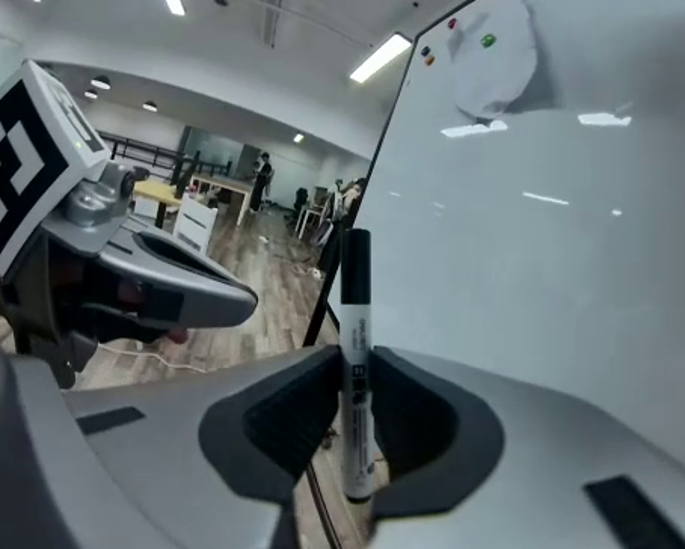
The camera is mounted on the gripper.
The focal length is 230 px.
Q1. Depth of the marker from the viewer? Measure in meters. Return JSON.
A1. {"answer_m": 0.1}

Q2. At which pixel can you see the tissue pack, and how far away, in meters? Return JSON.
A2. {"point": null, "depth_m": null}

